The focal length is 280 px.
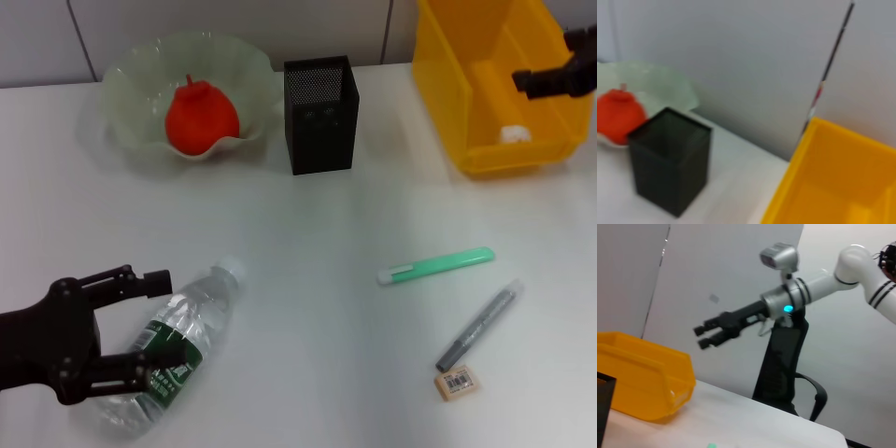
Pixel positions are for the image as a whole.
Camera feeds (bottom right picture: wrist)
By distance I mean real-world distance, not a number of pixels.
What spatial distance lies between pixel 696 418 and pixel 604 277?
381mm

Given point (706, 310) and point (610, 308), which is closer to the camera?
point (610, 308)

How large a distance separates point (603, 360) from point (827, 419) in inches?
98.09

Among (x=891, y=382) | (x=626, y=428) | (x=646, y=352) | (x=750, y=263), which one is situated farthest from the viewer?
(x=891, y=382)

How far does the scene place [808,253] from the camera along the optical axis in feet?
8.076

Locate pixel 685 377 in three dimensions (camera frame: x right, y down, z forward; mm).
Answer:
(-131, 92, 643)

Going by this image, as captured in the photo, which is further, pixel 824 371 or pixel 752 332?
pixel 824 371

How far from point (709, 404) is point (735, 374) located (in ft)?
0.661

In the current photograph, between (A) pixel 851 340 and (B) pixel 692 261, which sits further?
(A) pixel 851 340

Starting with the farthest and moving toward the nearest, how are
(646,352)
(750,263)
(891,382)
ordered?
(891,382) → (750,263) → (646,352)

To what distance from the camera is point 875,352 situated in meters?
2.545

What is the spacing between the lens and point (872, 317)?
2.525 metres

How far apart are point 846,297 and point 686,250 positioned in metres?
1.977

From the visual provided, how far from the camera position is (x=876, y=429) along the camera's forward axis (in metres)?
2.632

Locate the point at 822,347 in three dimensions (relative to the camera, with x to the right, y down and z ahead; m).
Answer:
(0.723, 0.094, 2.607)

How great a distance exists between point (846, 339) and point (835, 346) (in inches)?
4.45

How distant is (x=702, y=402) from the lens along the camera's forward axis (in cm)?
71.5

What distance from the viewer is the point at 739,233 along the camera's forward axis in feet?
2.856

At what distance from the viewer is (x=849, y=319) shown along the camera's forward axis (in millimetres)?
2551

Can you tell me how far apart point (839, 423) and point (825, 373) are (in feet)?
1.605

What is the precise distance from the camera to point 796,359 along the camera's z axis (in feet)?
6.322

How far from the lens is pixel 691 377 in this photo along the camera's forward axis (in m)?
0.642

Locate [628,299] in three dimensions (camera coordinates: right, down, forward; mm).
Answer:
(-313, -102, 781)
